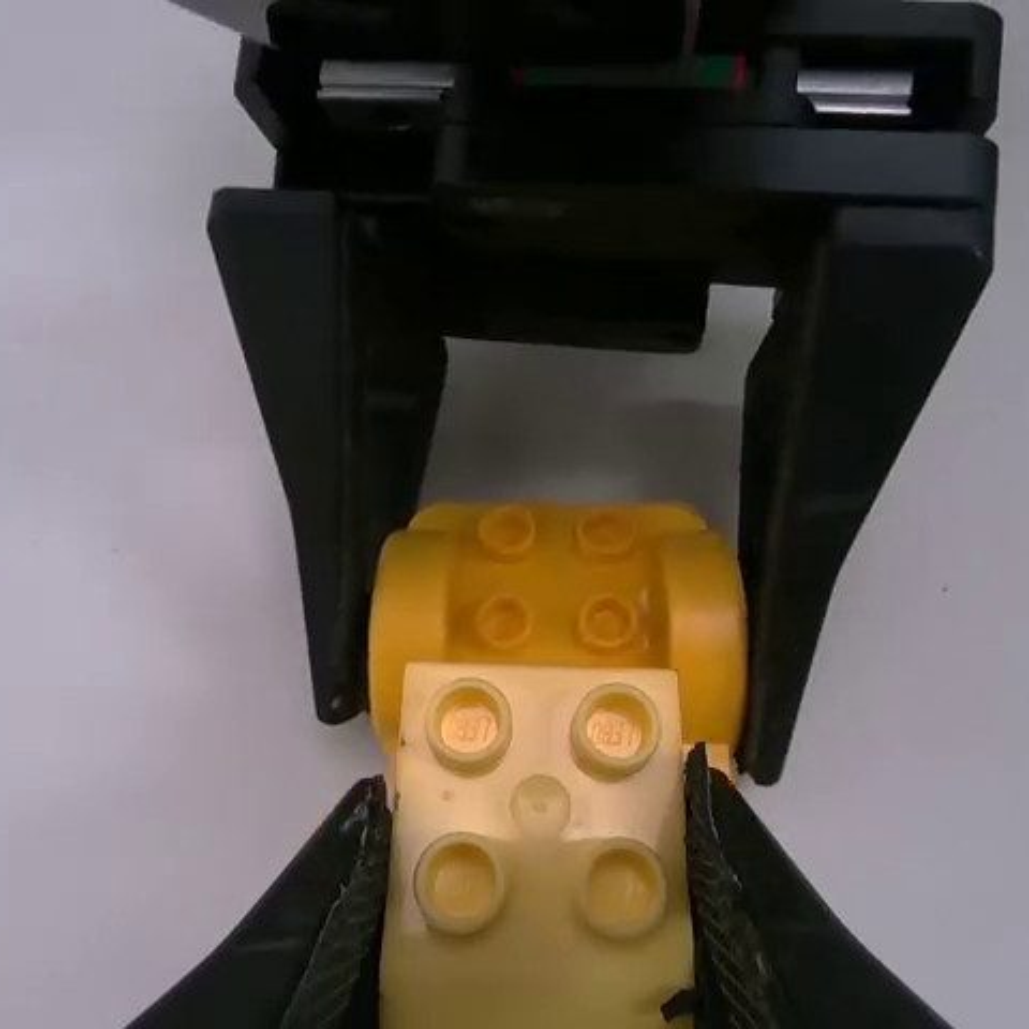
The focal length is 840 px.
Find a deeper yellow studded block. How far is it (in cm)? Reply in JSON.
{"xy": [515, 584], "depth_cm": 11.6}
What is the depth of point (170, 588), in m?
0.161
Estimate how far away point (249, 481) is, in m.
0.173
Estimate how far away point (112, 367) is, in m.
0.189
